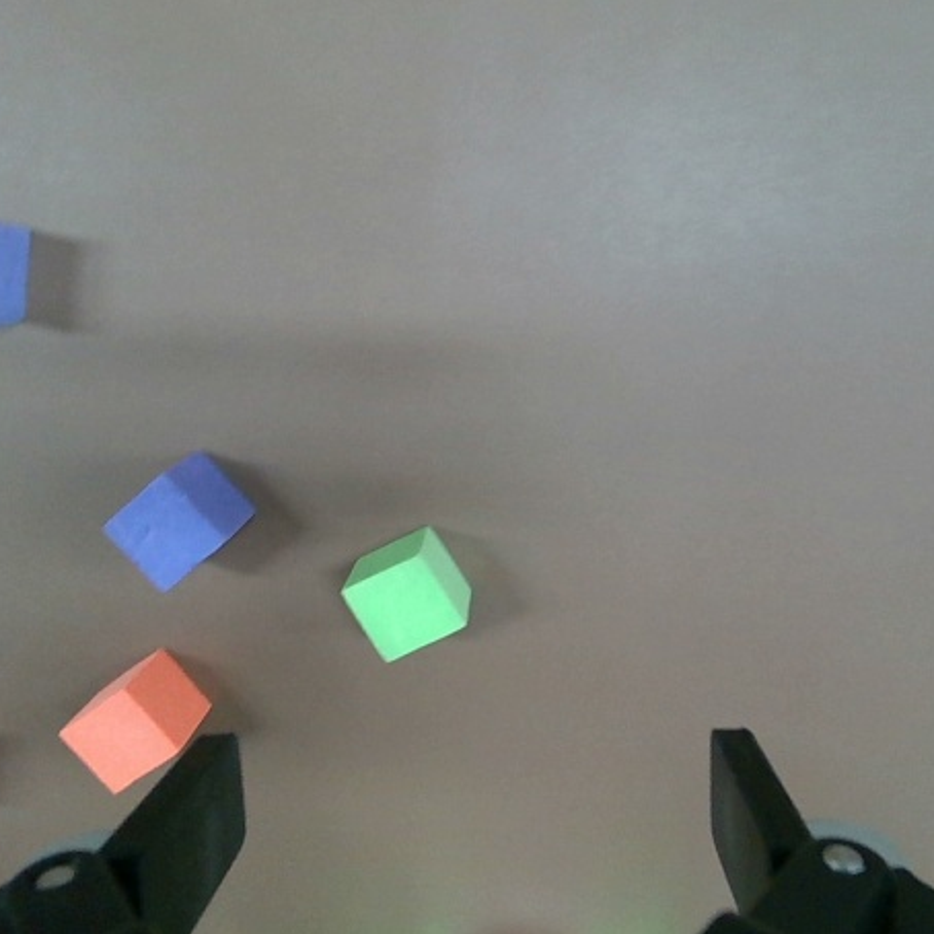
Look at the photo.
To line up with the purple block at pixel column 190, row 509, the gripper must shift left.
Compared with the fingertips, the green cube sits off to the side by 6.7 cm to the left.
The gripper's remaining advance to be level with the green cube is 34.7 cm.
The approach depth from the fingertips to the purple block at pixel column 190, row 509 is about 34.2 cm.
